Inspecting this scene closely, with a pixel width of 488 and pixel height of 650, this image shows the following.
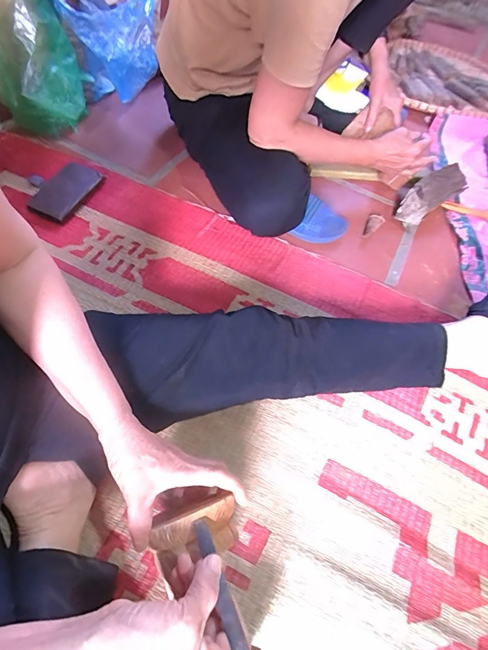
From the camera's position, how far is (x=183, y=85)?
726 mm

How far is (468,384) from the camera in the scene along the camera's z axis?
620mm

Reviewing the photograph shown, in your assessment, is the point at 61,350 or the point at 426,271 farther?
the point at 426,271

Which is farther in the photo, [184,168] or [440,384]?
[184,168]

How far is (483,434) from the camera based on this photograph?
57.3cm

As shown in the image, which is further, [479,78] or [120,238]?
[479,78]

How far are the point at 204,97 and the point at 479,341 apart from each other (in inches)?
25.41

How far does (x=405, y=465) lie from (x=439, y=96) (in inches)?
41.64

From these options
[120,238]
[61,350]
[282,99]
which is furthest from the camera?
[120,238]

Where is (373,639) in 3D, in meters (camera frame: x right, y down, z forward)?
(0.131, 0.327, 0.398)

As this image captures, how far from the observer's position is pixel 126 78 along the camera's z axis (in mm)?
790

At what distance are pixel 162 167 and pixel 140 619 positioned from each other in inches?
30.08

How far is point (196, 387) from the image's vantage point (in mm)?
432

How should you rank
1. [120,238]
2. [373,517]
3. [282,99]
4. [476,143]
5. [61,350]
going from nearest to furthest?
[61,350] → [373,517] → [282,99] → [120,238] → [476,143]

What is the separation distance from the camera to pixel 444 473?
53.6 centimetres

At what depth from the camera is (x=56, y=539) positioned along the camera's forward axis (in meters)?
0.37

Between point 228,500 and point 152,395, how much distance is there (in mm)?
139

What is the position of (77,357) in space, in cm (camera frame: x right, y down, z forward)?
(-16.6, 3.3, 34.9)

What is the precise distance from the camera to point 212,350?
44.6 cm

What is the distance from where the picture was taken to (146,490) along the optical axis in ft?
1.14

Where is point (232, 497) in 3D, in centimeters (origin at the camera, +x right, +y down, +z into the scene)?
(-1.4, 17.4, 36.9)

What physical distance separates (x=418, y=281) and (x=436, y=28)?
119.5cm

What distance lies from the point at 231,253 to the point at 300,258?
131 millimetres
